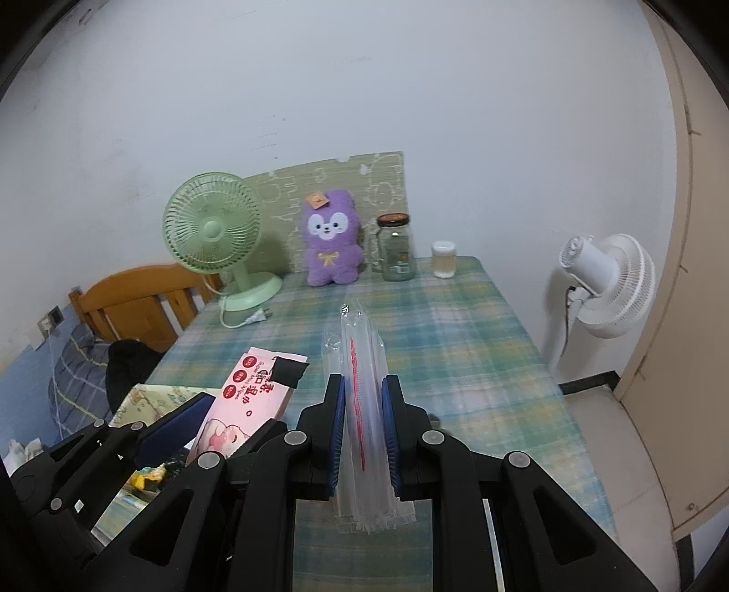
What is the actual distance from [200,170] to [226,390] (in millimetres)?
720

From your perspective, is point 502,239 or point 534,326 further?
point 534,326

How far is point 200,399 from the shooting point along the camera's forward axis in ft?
0.407

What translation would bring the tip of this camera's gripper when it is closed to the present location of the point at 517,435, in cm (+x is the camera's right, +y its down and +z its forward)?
(18.0, 10.6, 13.9)

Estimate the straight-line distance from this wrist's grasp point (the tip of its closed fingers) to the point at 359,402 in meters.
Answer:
0.015

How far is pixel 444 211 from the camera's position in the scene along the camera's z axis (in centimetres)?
64.7

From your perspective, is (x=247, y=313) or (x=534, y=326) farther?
(x=534, y=326)

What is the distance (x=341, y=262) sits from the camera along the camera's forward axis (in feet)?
2.026

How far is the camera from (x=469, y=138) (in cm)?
53.9

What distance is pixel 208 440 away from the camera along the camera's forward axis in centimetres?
11.5

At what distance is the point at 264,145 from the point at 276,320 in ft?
1.402

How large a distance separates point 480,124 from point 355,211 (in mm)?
383

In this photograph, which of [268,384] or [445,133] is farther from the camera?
[445,133]

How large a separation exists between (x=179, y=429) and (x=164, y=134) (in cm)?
83.4

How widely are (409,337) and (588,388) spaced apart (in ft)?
3.957

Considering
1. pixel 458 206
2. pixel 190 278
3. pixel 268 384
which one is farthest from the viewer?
pixel 190 278

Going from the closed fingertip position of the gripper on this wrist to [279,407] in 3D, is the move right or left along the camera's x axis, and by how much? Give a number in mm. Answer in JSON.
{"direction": "left", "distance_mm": 41}

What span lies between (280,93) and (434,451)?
0.731 metres

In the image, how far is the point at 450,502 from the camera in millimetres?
53

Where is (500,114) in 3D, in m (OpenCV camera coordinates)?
(0.334, -0.480, 0.492)

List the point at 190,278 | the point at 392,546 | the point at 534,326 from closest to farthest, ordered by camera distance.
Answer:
the point at 392,546 < the point at 190,278 < the point at 534,326

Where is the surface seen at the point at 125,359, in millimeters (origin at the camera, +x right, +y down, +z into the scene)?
(-790, 154, 679)

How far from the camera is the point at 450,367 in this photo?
382 millimetres

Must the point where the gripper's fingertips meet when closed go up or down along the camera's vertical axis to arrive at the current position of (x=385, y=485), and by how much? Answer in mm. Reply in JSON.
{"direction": "down", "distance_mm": 35}

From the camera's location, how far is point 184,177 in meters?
0.597

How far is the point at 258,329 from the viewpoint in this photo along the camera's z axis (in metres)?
0.536

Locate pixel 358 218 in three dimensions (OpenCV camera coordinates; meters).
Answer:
(-0.008, -0.220, 0.627)
